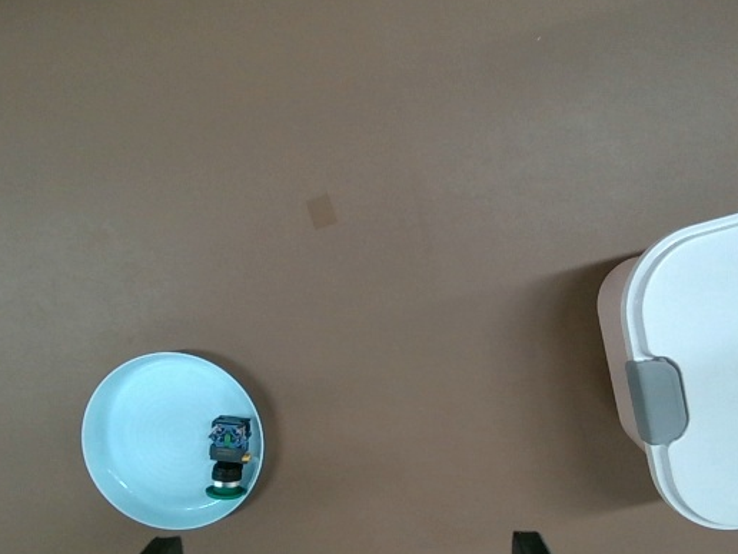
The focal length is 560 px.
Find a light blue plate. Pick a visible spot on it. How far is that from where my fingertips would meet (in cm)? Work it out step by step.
Where the fingertips would meet: pixel (351, 543), depth ≈ 16.4 cm
Light blue plate: pixel (148, 417), depth ≈ 57.1 cm
Forward = object depth - fingertip depth = 57.1 - 16.4 = 40.7 cm
Right of the fingertips ≈ -23.6 cm
Down from the fingertips ≈ 2.4 cm
Straight-line distance = √(forward² + right² + down²) = √(40.7² + (-23.6)² + 2.4²) = 47.1 cm
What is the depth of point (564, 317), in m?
0.555
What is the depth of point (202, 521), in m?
0.567
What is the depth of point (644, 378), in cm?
40.6
